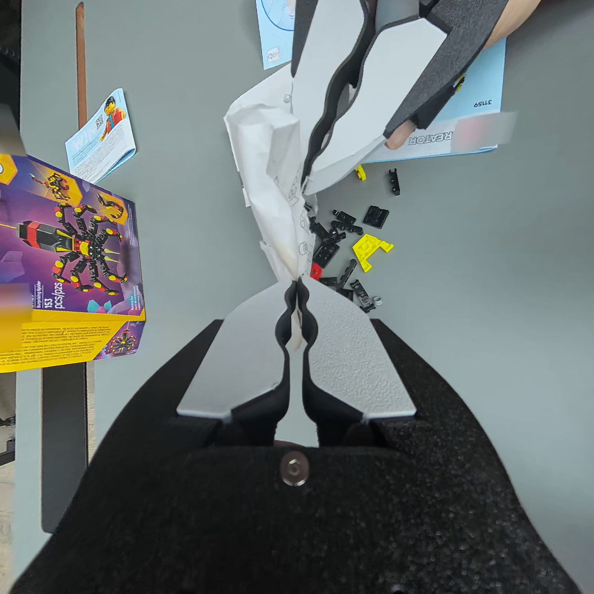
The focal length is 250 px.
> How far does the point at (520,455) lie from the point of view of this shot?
170mm
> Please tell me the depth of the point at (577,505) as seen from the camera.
158mm
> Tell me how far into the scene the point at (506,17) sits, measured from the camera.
119mm
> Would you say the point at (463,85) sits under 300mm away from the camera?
yes
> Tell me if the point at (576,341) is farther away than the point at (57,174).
no
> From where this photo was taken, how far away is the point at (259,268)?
253mm
